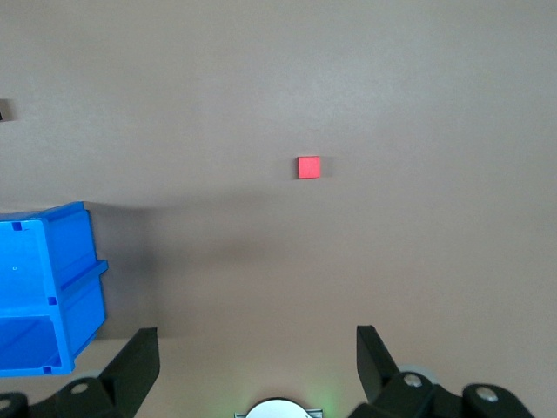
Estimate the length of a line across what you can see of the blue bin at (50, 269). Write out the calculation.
Physical size ≈ 25.6 cm
Edges: (53, 208), (53, 374)
Apparent size = 374 - 208 = 166 px
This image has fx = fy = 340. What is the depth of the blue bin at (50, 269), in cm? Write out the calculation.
Distance = focal length · physical size / apparent size = 340 · 25.6 / 166 = 52.4 cm
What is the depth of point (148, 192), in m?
0.611
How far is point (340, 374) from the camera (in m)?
0.689
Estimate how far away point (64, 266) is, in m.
0.530
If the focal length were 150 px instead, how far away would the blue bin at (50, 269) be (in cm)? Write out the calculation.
Distance = focal length · physical size / apparent size = 150 · 25.6 / 166 = 23.1 cm
